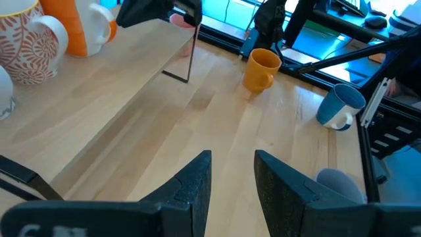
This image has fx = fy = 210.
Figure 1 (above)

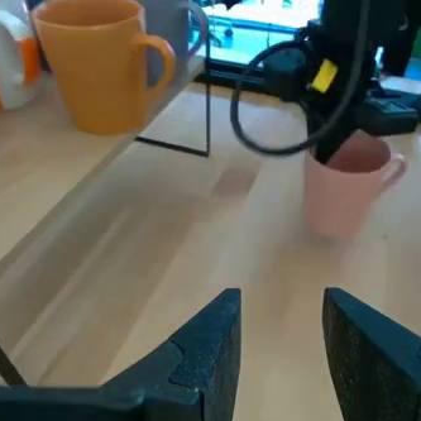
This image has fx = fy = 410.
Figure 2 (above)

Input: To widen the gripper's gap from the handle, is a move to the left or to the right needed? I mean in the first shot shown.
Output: right
